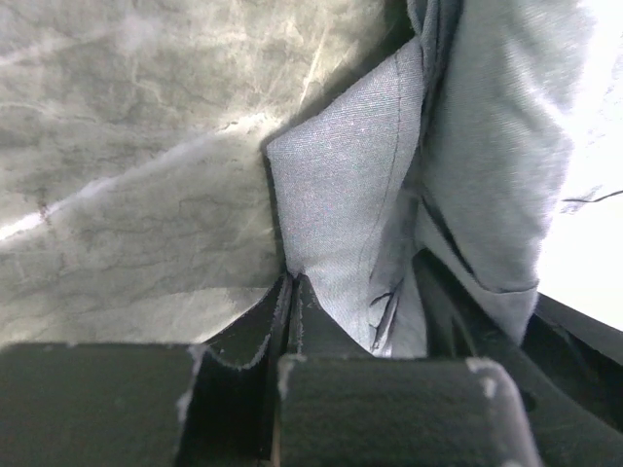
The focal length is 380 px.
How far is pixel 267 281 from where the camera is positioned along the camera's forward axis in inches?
5.73

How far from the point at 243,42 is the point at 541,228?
0.089 meters

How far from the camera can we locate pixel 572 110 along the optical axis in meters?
0.087

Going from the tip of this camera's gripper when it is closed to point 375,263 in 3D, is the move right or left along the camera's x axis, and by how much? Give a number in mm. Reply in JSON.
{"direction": "right", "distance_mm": 34}

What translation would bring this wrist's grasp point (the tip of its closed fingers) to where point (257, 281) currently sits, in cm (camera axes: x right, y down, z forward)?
(-1.4, -0.1, -0.8)

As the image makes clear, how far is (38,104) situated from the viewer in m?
0.069

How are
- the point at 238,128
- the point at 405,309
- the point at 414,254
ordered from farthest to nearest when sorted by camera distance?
1. the point at 405,309
2. the point at 414,254
3. the point at 238,128

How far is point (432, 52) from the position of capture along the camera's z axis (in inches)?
4.22

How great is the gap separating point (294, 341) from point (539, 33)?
0.282 ft

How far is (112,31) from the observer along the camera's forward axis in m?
0.070

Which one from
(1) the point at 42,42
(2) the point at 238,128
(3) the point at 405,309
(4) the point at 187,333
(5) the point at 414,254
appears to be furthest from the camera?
(3) the point at 405,309

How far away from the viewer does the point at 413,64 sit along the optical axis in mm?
108

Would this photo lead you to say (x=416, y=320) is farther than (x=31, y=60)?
Yes

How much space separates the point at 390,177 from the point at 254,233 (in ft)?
0.165

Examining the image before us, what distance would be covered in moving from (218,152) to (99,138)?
0.029 m

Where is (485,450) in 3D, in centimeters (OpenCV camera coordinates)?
(1.3, 1.6, 2.8)

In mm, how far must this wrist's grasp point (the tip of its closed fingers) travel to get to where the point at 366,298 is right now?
46

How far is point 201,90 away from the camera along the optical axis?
0.285 feet

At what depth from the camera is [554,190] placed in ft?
0.315

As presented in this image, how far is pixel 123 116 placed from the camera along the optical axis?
0.079m

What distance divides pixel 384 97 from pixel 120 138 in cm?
7.1

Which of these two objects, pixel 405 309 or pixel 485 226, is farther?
pixel 405 309

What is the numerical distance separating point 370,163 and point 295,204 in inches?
1.08

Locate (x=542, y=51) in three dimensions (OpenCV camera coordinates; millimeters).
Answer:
(51, -41, 83)

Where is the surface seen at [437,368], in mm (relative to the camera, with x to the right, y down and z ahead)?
(11, 11, 32)

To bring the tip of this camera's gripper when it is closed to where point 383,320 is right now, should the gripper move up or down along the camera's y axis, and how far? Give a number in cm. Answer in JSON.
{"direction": "down", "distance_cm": 2.6}

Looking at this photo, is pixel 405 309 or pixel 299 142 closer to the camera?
pixel 299 142
